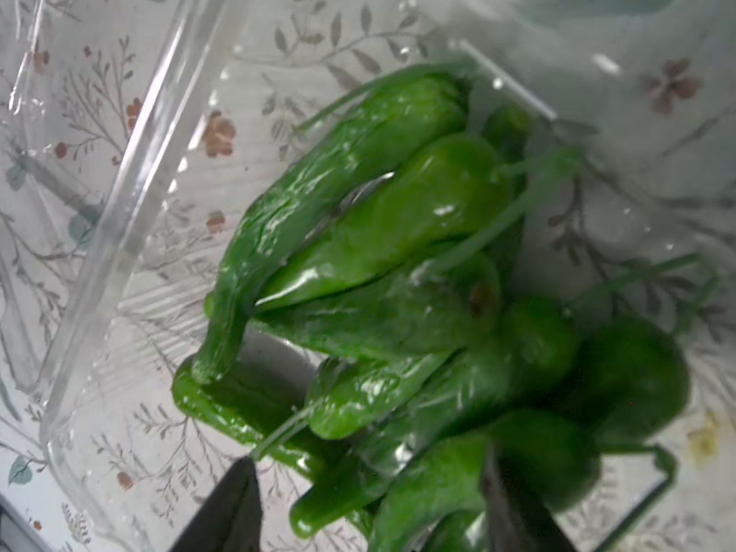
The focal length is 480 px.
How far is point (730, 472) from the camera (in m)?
0.118
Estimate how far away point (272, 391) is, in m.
0.165
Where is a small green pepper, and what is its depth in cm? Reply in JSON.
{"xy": [448, 189], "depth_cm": 10.2}
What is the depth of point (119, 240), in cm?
19.7
